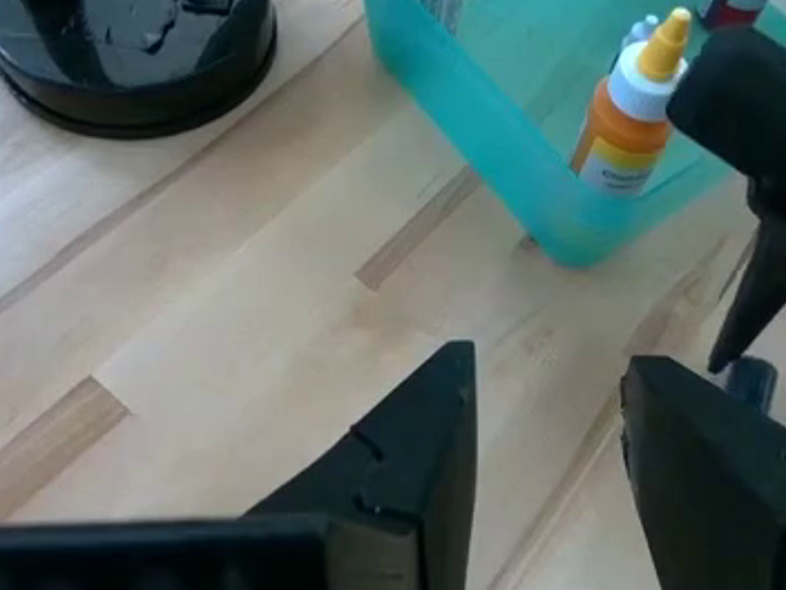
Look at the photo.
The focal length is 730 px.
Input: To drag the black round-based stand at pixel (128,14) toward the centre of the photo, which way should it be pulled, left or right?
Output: right
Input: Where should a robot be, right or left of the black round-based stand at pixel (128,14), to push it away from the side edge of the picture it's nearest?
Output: left
